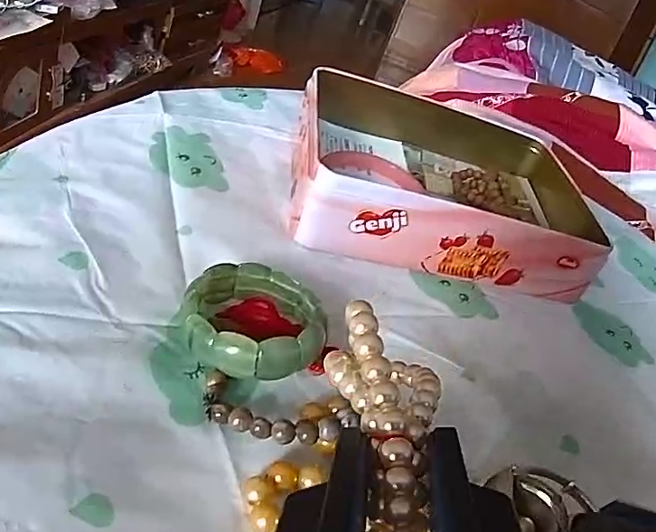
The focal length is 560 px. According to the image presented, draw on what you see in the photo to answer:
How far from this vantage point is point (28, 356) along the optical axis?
18.2 cm

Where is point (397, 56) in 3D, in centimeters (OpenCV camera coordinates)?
(39.2, -126.8, 317.3)

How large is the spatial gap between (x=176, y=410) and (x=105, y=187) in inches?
5.53

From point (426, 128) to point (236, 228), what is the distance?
0.200 m

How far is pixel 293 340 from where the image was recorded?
0.209m

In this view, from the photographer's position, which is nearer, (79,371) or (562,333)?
(79,371)

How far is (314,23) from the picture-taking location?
347.8 centimetres

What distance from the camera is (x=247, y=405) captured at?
0.206 metres

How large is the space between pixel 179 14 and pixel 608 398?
1812 millimetres

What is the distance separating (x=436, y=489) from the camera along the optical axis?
0.310 ft

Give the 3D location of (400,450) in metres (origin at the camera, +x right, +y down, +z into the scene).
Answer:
(0.015, 0.038, 0.111)

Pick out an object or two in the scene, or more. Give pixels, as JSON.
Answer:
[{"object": "pearl necklace", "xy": [387, 393]}]

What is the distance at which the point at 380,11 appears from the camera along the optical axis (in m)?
3.727

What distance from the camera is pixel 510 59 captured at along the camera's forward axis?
133.2 cm

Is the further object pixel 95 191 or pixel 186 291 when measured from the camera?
pixel 95 191

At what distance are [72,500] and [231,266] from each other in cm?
12.6

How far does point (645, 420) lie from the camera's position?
0.862 ft

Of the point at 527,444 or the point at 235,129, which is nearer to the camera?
the point at 527,444
